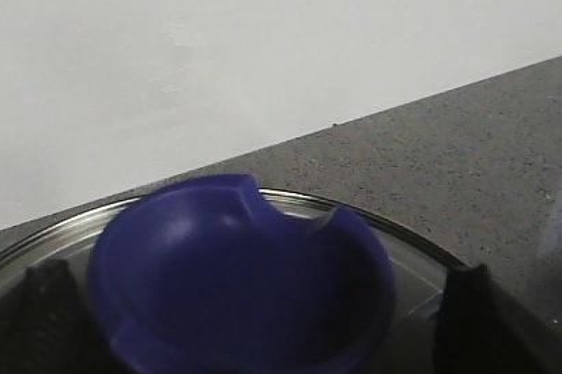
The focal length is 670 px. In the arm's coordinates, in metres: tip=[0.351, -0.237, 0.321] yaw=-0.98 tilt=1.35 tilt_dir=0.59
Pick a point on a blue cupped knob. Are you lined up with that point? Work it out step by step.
Blue cupped knob: at (242, 289)
Where the gripper would land if lowered vertically: (257, 361)
Error right in the image ≈ -0.003 m
Error up in the image ≈ 0.019 m
Image right, in the arm's axes = (cos(yaw), sin(yaw)) = (cos(-0.98), sin(-0.98)) = (0.557, -0.830)
Image up, in the arm's axes = (-sin(yaw), cos(yaw)) = (0.830, 0.557)
Move = error right · image right + error up · image up = -0.003 · (0.557, -0.830) + 0.019 · (0.830, 0.557) = (0.014, 0.013) m
Target = tip + move = (0.351, -0.237) + (0.014, 0.013) = (0.365, -0.224) m
Length of the move = √(0.014² + 0.013²) = 0.019 m
Lined up (within 0.02 m)? 0.019 < 0.02, so yes
